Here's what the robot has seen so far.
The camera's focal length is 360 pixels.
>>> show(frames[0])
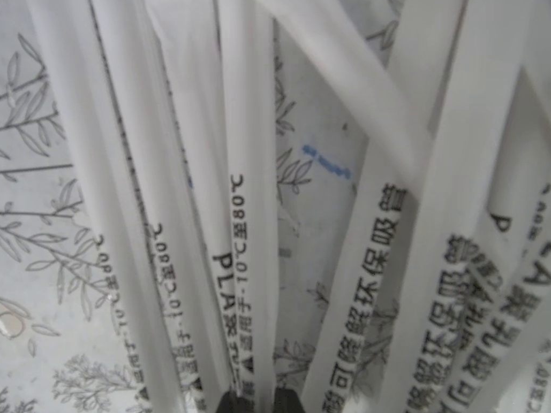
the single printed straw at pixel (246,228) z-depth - 8.6 centimeters
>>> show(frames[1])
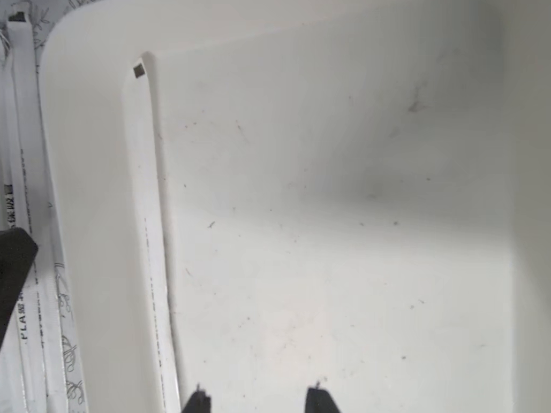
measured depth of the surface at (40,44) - 19.1 centimeters
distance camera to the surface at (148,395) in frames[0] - 10.0 centimeters
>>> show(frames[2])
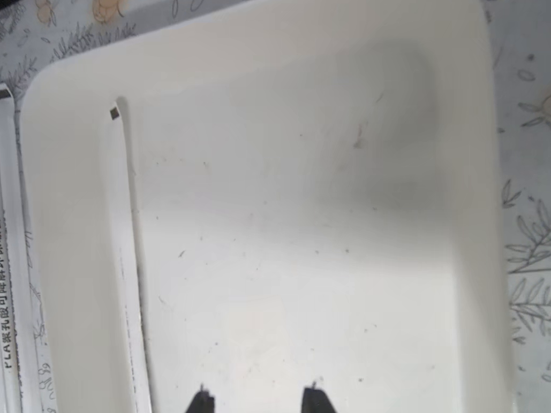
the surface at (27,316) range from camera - 22.3 centimeters
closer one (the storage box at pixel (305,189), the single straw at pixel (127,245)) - The storage box
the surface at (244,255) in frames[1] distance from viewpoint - 16.7 centimeters
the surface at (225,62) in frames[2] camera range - 16.4 centimeters
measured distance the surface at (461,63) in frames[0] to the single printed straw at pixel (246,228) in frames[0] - 5.8 centimeters
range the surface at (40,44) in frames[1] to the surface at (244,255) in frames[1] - 15.6 centimeters
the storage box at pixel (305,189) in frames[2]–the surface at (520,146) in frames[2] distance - 8.3 centimeters
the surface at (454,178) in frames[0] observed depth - 8.2 centimeters
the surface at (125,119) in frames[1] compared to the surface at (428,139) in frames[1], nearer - The surface at (428,139) in frames[1]
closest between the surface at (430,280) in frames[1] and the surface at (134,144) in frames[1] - The surface at (430,280) in frames[1]
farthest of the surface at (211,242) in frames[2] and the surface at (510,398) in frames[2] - The surface at (211,242) in frames[2]
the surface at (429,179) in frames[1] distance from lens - 14.4 centimeters
